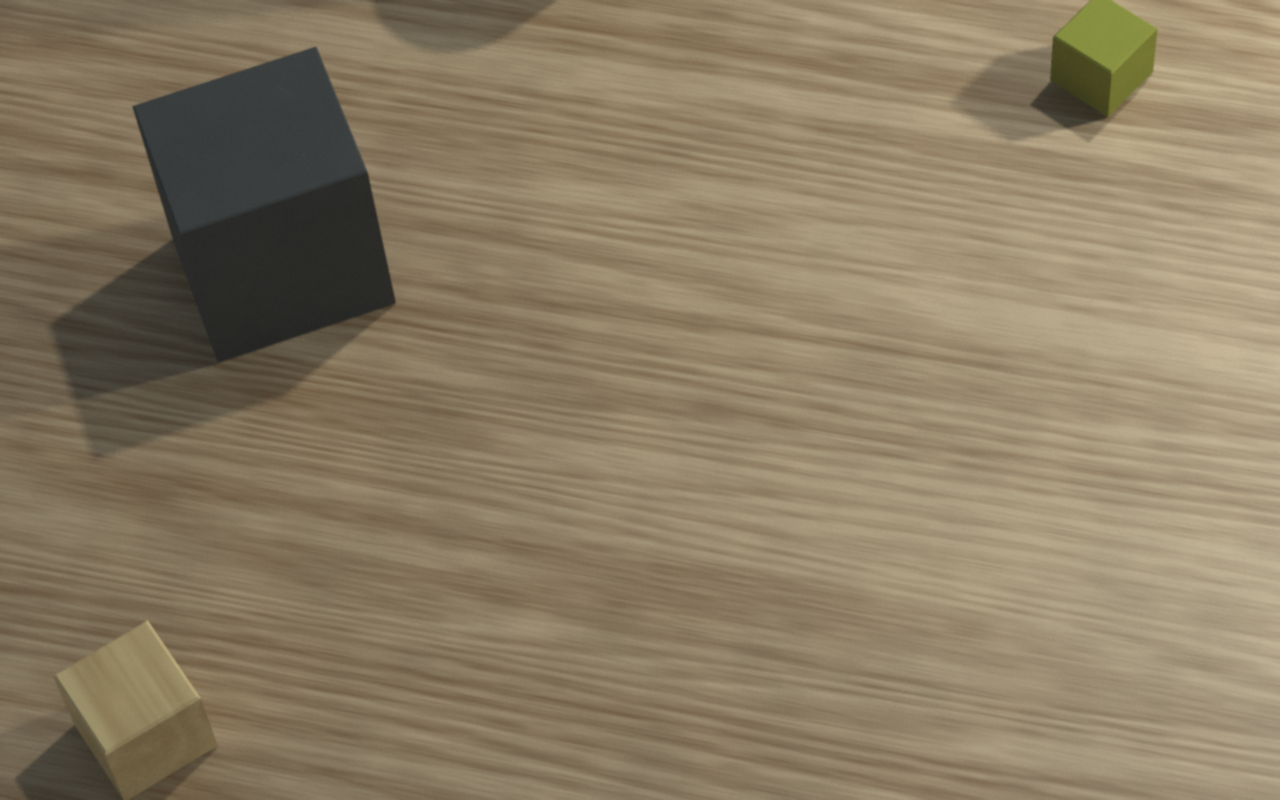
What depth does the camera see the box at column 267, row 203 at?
About 4.6 ft
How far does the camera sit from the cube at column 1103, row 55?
About 4.9 ft
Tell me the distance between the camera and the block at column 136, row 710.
About 4.4 ft
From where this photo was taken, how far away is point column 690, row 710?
About 4.5 ft
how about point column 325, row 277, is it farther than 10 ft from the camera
No
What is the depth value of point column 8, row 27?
About 5.2 ft
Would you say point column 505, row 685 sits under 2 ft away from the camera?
No
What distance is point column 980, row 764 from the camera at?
About 4.5 ft
